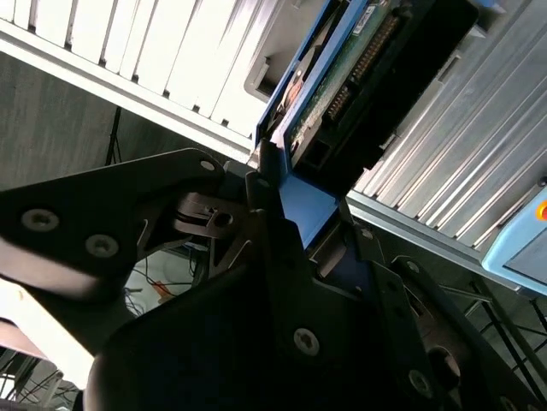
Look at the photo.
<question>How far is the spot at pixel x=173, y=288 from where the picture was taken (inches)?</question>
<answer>~60.3 inches</answer>
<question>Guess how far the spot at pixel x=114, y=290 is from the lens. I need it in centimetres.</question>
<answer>~6.9 centimetres</answer>
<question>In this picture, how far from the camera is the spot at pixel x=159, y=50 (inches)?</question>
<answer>~15.4 inches</answer>
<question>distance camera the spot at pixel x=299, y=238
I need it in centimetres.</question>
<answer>~9.4 centimetres</answer>
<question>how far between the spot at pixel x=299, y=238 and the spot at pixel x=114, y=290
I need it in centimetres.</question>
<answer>~4.8 centimetres</answer>
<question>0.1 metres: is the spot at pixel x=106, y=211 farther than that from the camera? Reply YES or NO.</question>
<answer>NO</answer>
